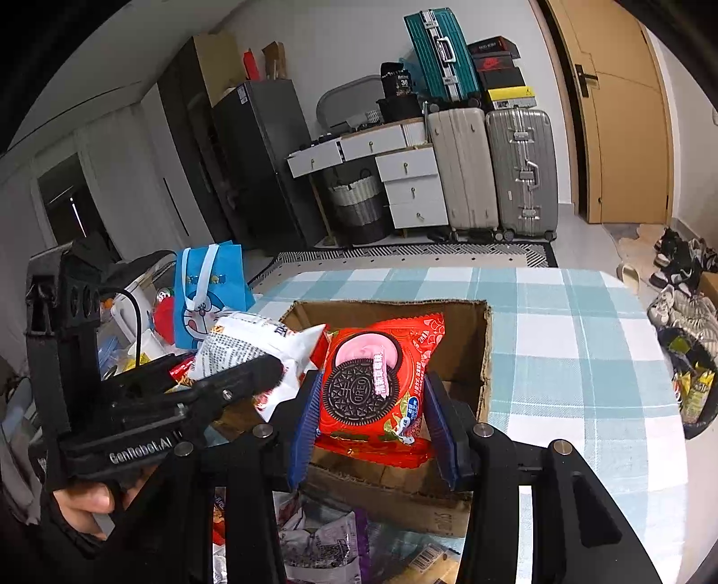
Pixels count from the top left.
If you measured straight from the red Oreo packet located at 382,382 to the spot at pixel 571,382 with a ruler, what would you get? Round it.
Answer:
24 centimetres.
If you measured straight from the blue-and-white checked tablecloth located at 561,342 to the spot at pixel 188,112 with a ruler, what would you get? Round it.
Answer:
313 centimetres.
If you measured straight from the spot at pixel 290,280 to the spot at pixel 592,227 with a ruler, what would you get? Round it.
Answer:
185 centimetres.
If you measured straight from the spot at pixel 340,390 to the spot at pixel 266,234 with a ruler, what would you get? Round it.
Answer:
243 centimetres.
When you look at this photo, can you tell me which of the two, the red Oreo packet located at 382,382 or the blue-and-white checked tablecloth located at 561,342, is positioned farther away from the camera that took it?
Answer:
The blue-and-white checked tablecloth.
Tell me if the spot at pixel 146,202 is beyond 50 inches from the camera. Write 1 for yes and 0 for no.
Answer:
1
